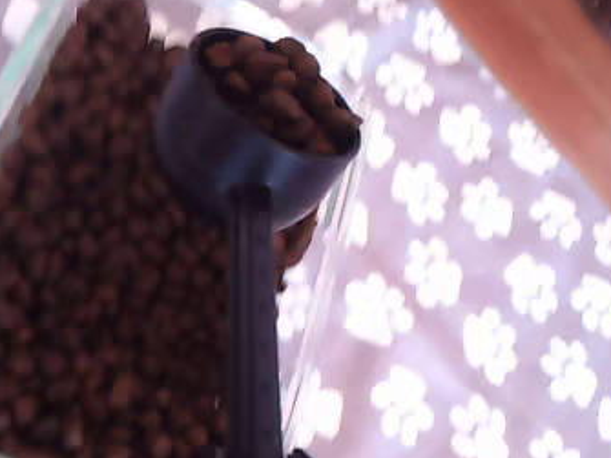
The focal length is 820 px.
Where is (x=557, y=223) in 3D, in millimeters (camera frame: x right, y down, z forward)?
(127, -2, 434)

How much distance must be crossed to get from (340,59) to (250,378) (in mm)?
290

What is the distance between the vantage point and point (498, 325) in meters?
0.38

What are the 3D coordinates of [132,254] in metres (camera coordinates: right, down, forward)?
(-0.055, 0.008, 0.257)

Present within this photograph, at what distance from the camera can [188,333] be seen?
0.26m

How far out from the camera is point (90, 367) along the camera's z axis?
0.772ft

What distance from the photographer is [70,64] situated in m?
0.27

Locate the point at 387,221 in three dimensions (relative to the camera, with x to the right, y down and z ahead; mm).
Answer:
(37, -3, 377)

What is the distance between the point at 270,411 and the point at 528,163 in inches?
13.42

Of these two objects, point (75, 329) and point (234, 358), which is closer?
point (234, 358)

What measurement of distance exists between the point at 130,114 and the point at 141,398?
9.9cm

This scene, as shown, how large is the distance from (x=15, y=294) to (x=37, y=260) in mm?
13

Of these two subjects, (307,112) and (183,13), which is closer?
(307,112)

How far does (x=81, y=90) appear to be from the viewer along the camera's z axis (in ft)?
0.90

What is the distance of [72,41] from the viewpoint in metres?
0.28

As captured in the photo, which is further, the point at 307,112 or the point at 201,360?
the point at 201,360

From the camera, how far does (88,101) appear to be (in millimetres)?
272

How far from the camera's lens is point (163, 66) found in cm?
29.4

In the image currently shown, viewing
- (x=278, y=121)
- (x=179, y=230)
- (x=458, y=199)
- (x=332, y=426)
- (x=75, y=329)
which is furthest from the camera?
(x=458, y=199)

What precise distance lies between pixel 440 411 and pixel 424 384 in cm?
1.3

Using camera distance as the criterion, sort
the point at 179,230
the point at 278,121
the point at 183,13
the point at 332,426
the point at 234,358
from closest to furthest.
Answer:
the point at 234,358 → the point at 278,121 → the point at 179,230 → the point at 332,426 → the point at 183,13

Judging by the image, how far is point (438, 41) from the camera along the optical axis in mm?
448

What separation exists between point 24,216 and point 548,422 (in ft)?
0.82
